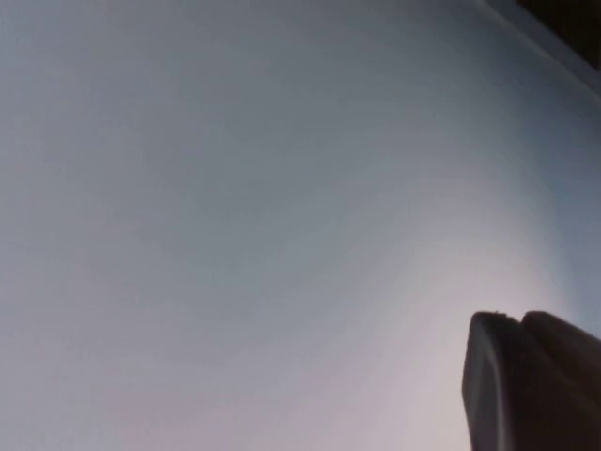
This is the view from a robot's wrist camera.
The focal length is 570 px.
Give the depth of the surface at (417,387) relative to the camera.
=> roughly 47.5 cm
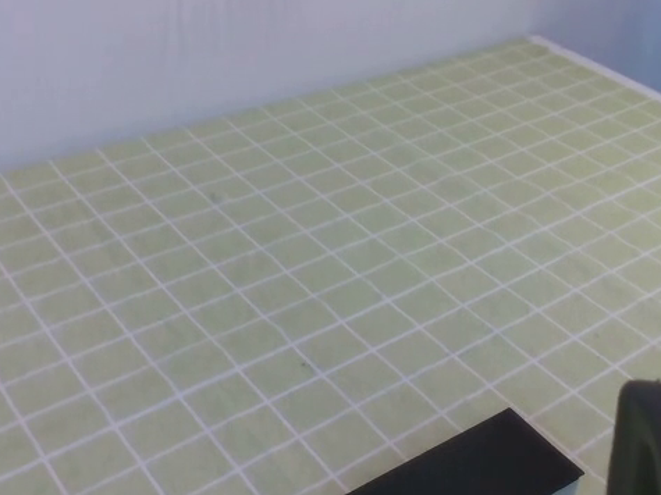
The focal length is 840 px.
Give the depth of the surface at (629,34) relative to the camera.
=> roughly 127.0 cm
